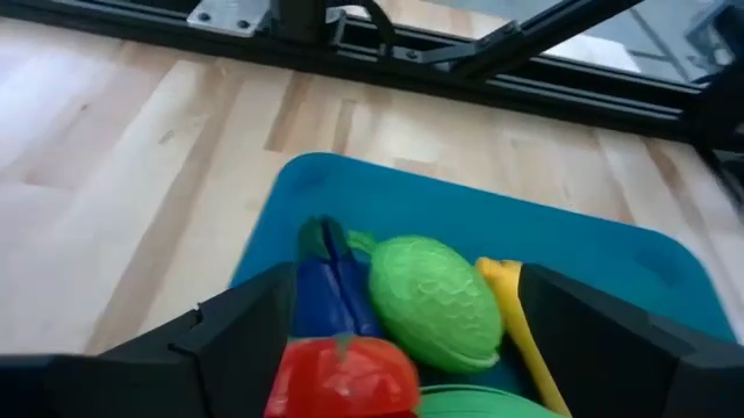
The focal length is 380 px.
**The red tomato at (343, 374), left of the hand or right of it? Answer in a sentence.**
To reach the red tomato at (343, 374), the hand has to go left.

